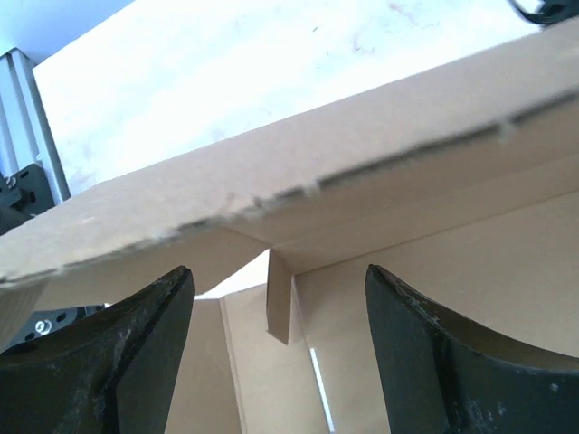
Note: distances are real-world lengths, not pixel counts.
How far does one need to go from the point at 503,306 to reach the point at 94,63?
0.511 meters

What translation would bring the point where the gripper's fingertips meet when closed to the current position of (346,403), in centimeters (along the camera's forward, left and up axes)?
(13.4, -4.5, -11.4)

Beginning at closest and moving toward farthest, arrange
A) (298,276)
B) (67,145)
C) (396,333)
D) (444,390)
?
(444,390)
(396,333)
(298,276)
(67,145)

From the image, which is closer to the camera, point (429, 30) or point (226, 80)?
point (429, 30)

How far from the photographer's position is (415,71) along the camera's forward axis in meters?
0.363

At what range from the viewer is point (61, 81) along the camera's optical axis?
0.486 meters

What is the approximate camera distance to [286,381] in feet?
0.978

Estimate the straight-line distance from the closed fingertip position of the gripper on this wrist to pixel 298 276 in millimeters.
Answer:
178

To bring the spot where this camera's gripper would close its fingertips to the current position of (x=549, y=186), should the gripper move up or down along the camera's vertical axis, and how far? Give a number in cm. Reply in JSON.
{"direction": "up", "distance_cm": 4.3}

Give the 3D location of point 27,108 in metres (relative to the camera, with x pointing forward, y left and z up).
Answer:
(0.485, 0.328, 0.136)

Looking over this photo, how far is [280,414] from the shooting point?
291mm

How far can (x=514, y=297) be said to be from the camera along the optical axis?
0.278 metres

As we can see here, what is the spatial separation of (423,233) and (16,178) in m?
0.429

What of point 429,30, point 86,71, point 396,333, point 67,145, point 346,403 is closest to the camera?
point 396,333

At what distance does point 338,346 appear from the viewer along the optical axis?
0.297 m

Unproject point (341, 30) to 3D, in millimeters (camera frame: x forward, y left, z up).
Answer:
(400, -53, 191)

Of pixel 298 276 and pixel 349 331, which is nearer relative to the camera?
pixel 349 331

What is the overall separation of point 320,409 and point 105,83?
42.4 centimetres

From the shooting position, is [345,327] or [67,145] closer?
[345,327]

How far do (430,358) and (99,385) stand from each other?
6.9 centimetres

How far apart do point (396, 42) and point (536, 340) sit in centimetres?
28.5

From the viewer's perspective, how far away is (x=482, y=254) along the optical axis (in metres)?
0.294

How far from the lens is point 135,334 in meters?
0.091

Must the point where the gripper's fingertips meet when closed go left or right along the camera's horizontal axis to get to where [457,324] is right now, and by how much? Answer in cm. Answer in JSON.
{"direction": "right", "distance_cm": 4.3}

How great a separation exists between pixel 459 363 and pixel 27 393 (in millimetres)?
71

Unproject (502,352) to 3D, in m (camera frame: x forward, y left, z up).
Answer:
(0.072, -0.040, -0.025)

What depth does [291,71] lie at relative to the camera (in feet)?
1.304
